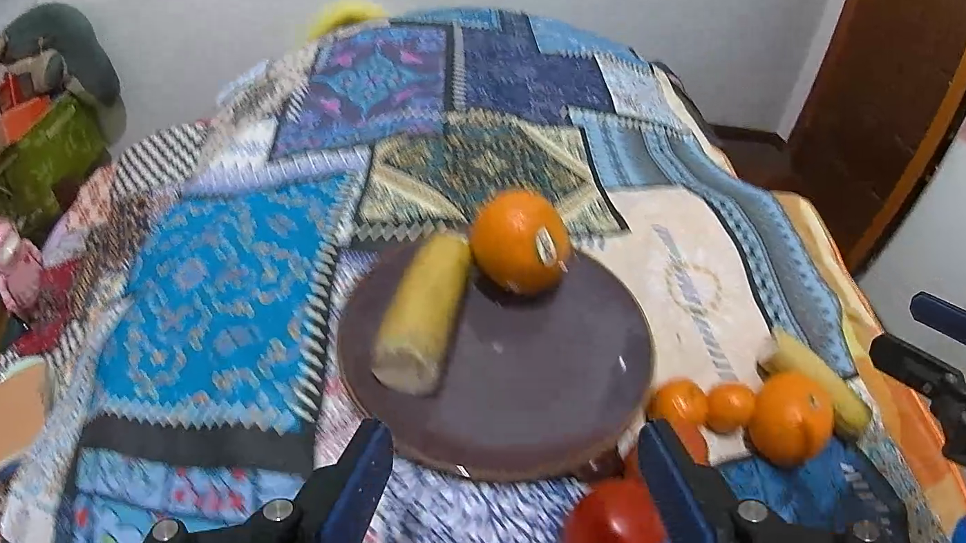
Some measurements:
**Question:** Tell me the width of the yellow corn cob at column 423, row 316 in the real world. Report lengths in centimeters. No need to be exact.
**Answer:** About 4 centimeters.

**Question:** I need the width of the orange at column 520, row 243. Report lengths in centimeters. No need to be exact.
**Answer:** That'd be about 7 centimeters.

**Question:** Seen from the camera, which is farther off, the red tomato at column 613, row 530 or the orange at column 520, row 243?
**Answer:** the orange

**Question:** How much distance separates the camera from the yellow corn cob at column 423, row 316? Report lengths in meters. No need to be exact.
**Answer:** Around 0.23 meters.

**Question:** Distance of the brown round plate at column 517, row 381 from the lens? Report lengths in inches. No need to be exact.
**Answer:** Depth: 10 inches.

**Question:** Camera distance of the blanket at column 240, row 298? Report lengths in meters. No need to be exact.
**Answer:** Depth: 0.26 meters.

